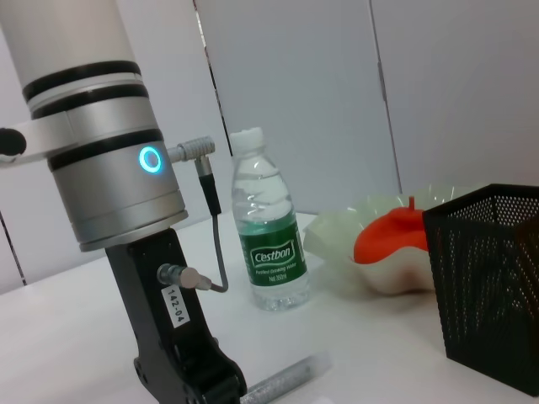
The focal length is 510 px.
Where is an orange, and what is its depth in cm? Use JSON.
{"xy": [392, 236], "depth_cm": 47.9}
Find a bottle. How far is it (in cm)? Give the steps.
Position in the image: (267, 245)
Edge pixels: (243, 129), (287, 308)
Apparent size = sqrt((287 - 243)^2 + (308 - 129)^2) = 184 px
Actual size: about 17.8 cm
Depth = focal length * actual size / apparent size = 510 * 17.8 / 184 = 49.3 cm
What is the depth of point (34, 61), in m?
0.26
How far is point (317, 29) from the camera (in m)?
0.69
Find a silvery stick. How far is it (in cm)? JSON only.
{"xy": [283, 384], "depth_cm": 36.7}
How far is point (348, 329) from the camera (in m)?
0.44
